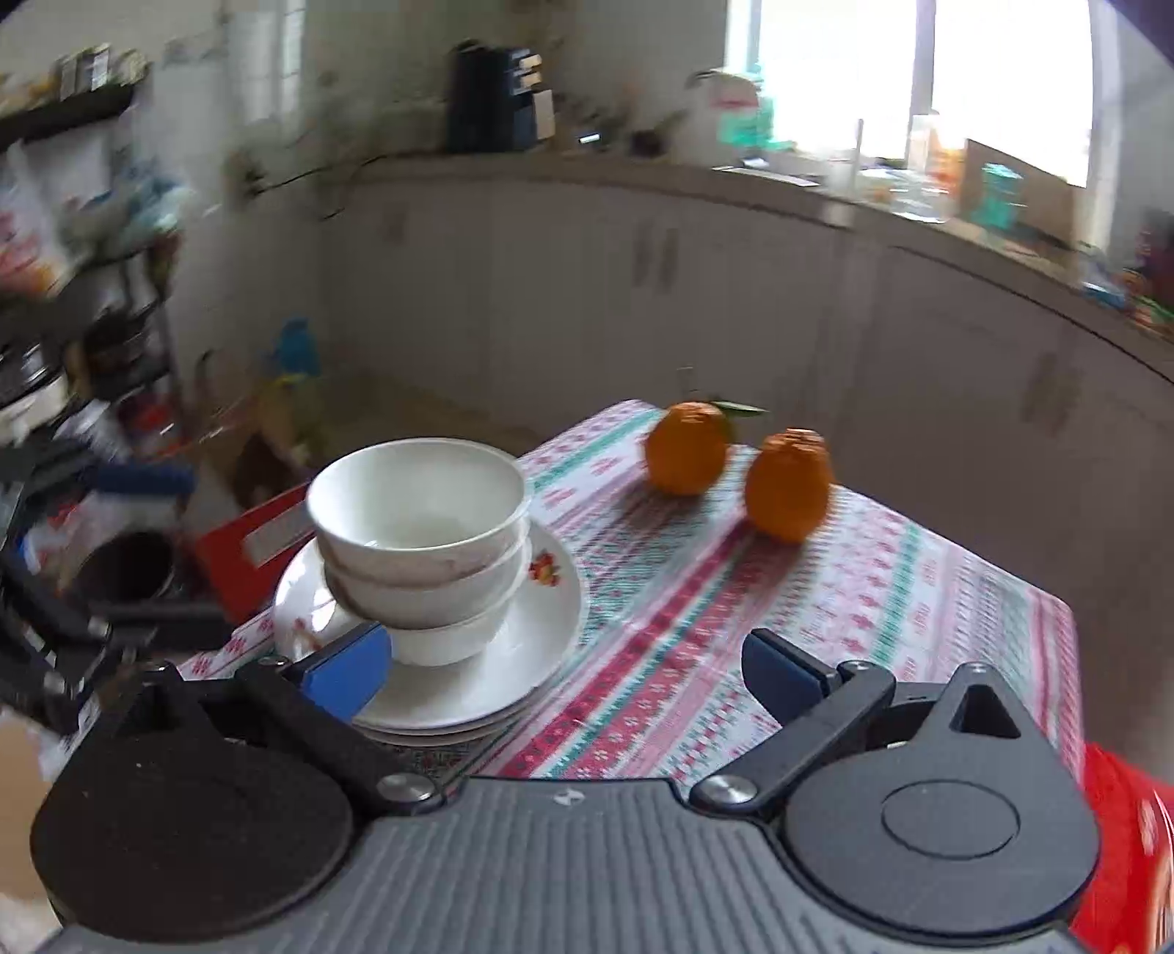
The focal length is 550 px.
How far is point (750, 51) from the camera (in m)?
1.089
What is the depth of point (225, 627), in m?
0.153
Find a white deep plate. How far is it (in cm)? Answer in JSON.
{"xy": [540, 630], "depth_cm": 30.9}
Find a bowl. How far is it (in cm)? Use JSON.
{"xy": [413, 607], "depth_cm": 23.4}
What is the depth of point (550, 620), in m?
0.312
